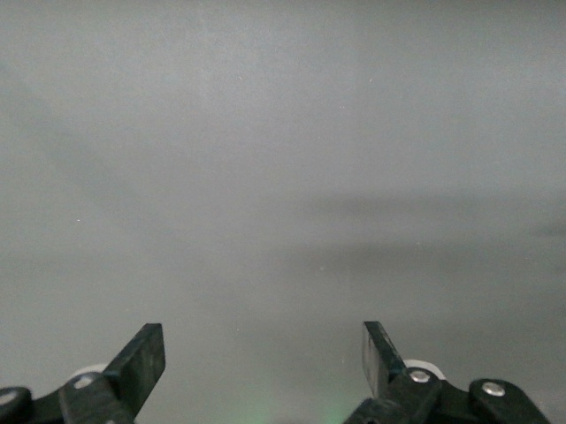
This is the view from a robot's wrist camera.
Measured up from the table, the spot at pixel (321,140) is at 0 millimeters.
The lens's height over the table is 507 millimeters.
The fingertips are 367 millimeters off the table.
